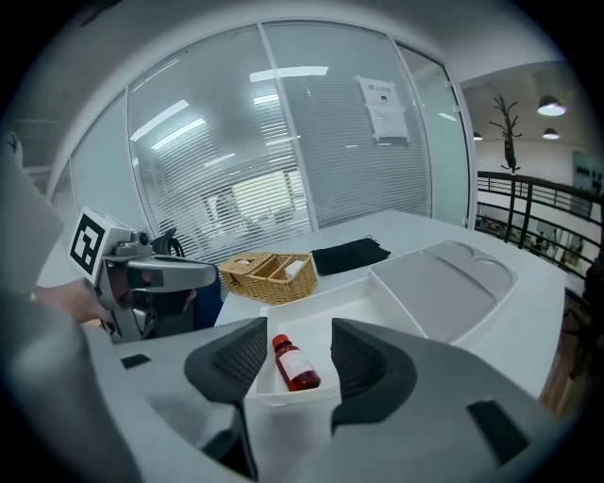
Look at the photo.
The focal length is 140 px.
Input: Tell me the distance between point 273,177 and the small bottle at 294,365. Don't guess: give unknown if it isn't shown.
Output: about 81.7 cm
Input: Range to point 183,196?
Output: about 68.5 cm
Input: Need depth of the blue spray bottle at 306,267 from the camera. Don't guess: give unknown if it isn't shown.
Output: unknown
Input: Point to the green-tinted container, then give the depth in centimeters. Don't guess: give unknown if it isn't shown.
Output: unknown
